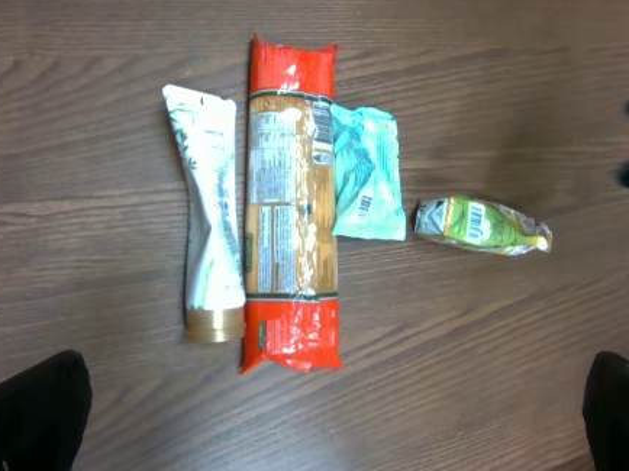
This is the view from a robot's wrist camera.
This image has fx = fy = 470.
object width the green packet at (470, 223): 0.048 m
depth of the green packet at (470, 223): 0.444 m
